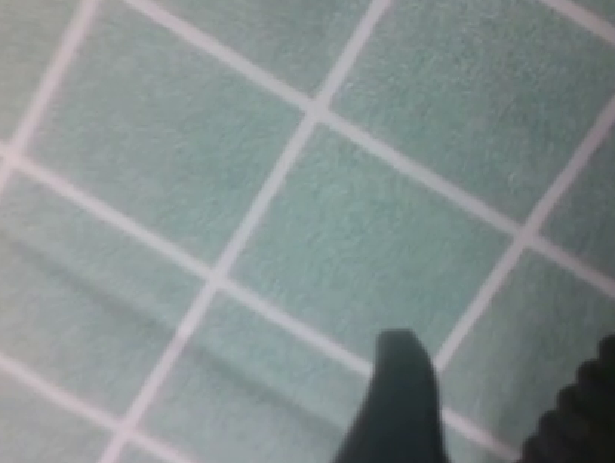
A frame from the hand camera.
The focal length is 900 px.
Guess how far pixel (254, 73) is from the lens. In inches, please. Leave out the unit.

7.0

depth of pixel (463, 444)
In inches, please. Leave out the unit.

7.4

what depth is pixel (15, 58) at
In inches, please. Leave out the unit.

7.1

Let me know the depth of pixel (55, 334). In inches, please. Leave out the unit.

7.6

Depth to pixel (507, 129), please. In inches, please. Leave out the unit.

6.8

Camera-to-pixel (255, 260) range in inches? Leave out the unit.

7.3

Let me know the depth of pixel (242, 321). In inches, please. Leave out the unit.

7.4

